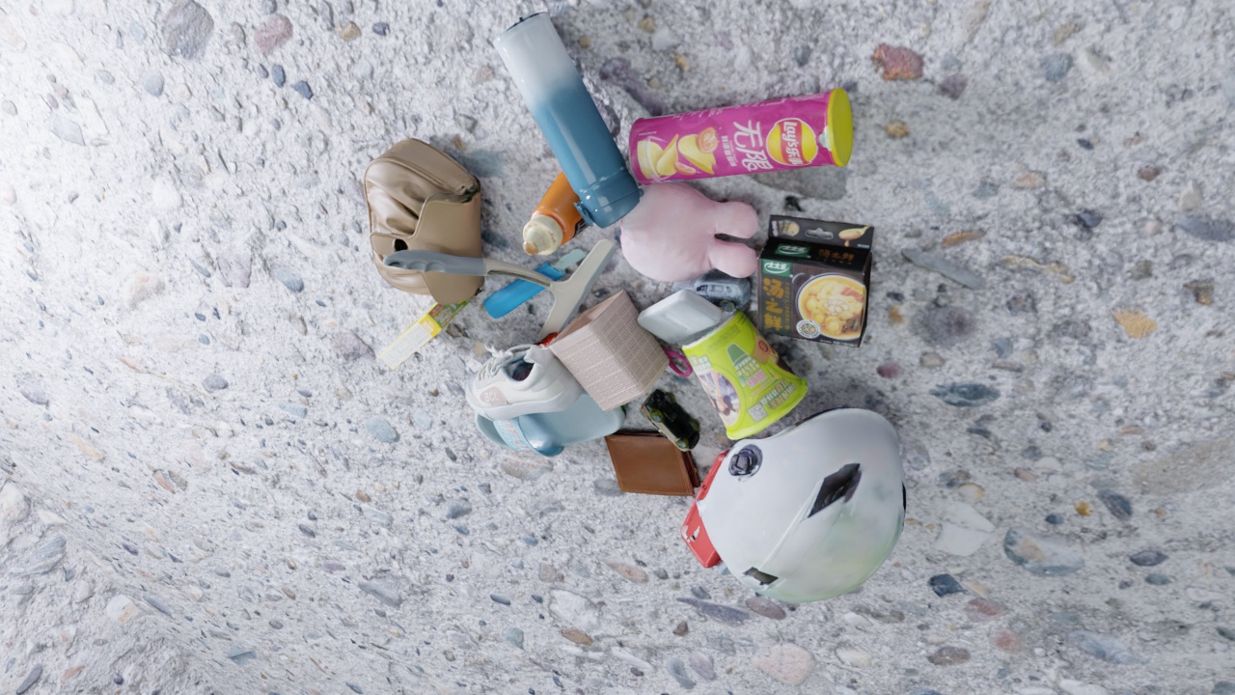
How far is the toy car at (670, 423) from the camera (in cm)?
115.5
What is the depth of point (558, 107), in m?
0.88
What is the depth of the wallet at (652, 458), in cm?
122.6
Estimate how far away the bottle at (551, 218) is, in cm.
95.8
